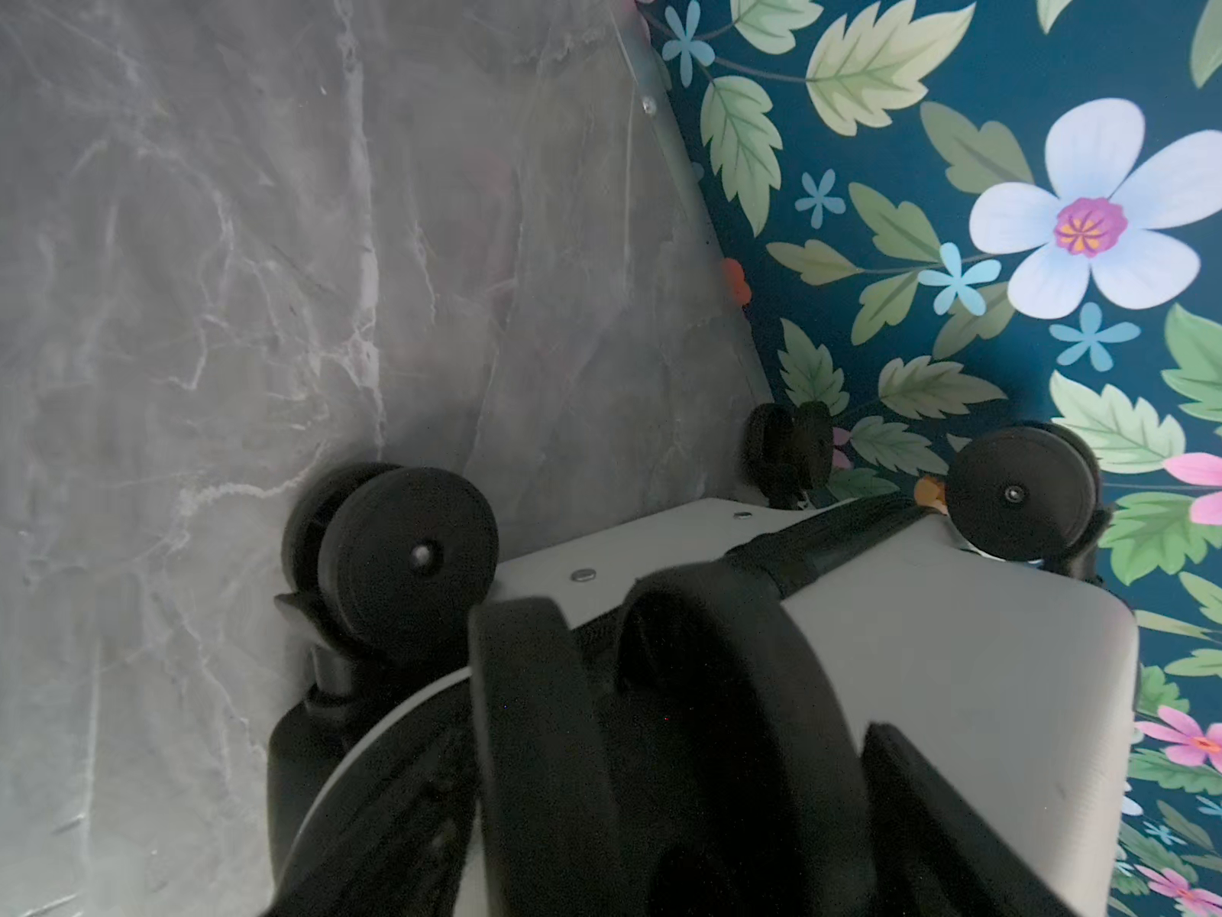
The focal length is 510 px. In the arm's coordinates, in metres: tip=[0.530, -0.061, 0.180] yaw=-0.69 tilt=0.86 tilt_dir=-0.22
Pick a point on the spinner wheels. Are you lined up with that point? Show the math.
Spinner wheels: pixel (418, 555)
Spot straight below the gripper: (674, 760)
Offset right in the image ≈ 0.000 m
Offset up in the image ≈ 0.013 m
Image right, in the arm's axes = (cos(yaw), sin(yaw)) = (cos(-0.69), sin(-0.69)) = (0.771, -0.637)
Image up, in the arm's axes = (-sin(yaw), cos(yaw)) = (0.637, 0.771)
Move = offset right × image right + offset up × image up = 0.000 × (0.771, -0.637) + 0.013 × (0.637, 0.771) = (0.008, 0.010) m
New position = tip + move = (0.530, -0.061) + (0.008, 0.010) = (0.538, -0.051) m
Distance to move = √(0.008² + 0.010²) = 0.013 m
Lined up (within 0.02 m)? 0.013 < 0.02, so yes
